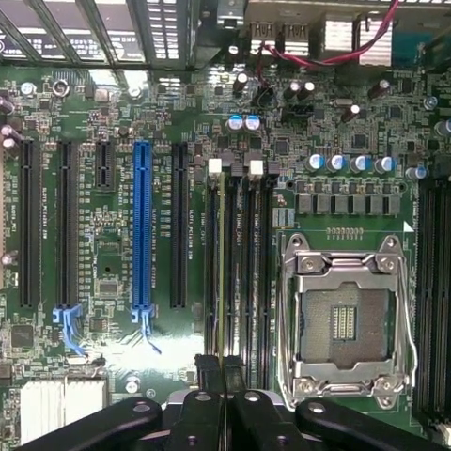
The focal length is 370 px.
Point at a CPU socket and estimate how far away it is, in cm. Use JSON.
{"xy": [343, 320], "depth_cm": 21.2}
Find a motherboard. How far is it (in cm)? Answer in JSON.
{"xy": [100, 235], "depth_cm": 20.6}
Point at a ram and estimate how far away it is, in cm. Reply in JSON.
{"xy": [221, 263], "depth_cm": 20.6}
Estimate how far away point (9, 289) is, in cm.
20.5
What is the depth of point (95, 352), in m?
0.207
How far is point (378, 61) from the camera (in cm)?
18.3
